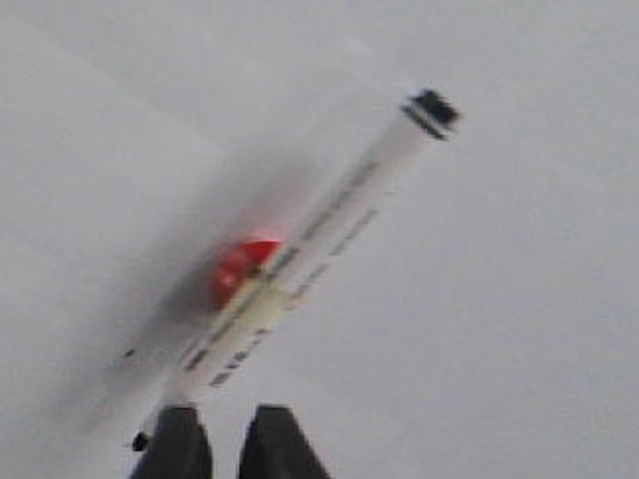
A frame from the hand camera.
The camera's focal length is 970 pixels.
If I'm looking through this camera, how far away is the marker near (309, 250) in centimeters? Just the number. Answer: 26.2
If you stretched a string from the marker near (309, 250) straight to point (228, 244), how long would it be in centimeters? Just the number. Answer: 2.2
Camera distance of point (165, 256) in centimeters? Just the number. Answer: 25.6
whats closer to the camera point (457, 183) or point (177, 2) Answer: point (177, 2)
